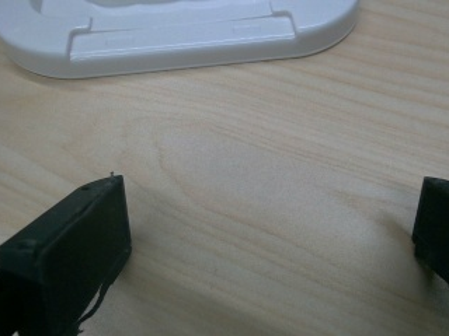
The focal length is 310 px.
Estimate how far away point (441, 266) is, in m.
0.076
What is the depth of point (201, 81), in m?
0.128
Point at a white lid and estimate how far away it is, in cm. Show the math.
Position in the image: (73, 38)
Endpoints: (3, 39), (340, 39)
Size in the image = 340 - 3 = 337 px
True size ≈ 14.1 cm
Depth = focal length * true size / size in the image = 310 * 14.1 / 337 = 13.0 cm
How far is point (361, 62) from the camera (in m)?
0.133
